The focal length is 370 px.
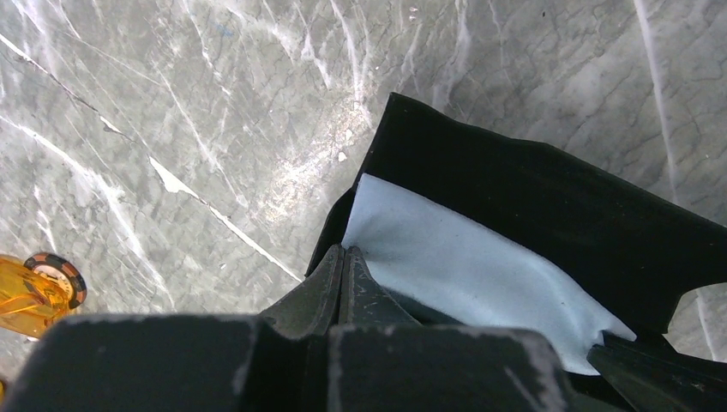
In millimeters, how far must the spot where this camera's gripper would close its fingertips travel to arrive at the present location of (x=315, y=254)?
47

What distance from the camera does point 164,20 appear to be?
158mm

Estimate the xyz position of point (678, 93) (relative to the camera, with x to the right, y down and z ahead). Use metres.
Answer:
(0.120, -0.043, 0.139)

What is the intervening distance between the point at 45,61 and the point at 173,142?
69 millimetres

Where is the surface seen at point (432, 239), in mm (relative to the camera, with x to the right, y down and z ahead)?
(30, 13, 158)

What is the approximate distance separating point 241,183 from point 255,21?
2.90 inches

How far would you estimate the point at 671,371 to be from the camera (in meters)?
0.125

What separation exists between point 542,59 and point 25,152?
0.257 meters

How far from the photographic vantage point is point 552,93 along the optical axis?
0.146m

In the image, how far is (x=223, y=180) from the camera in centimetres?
18.4

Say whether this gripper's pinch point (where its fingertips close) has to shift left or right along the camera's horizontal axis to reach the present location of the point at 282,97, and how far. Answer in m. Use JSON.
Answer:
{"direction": "left", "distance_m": 0.029}

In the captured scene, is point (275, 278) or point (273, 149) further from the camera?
point (275, 278)

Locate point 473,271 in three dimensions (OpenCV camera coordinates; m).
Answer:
(0.048, 0.027, 0.161)

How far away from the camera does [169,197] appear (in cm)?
19.3

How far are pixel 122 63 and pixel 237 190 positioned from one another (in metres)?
0.076

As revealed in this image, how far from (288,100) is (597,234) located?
149mm

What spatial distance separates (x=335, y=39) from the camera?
15.0 cm

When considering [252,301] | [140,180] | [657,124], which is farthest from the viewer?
[252,301]

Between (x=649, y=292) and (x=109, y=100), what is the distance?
0.270m

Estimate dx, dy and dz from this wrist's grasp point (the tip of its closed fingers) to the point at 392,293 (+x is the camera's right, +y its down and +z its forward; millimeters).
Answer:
(19, 20, 13)

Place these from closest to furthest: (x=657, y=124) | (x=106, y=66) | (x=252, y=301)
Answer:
(x=657, y=124) < (x=106, y=66) < (x=252, y=301)

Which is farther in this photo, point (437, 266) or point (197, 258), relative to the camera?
point (197, 258)

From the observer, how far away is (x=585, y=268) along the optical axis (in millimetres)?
169

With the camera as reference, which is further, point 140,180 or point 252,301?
point 252,301

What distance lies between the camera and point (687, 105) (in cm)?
14.0

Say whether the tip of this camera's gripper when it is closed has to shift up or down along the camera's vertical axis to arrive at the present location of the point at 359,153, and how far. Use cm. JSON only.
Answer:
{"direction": "up", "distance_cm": 4.2}

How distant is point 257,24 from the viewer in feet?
0.501
